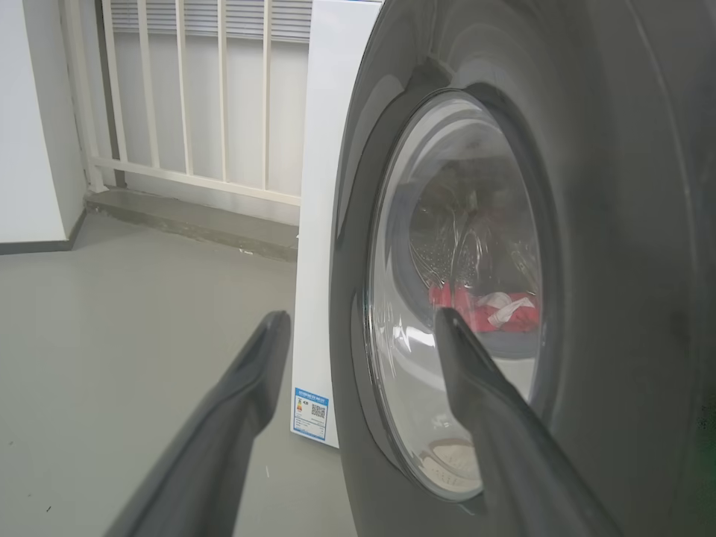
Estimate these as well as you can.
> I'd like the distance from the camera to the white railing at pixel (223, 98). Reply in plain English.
Roughly 135 cm.
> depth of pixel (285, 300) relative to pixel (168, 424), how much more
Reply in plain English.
Depth difference is 46 cm.
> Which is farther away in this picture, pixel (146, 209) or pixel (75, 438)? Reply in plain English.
pixel (146, 209)
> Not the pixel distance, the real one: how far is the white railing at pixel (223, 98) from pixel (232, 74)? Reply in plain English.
About 9 cm, straight-line.
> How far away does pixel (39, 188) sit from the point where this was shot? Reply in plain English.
Maybe 126 cm.
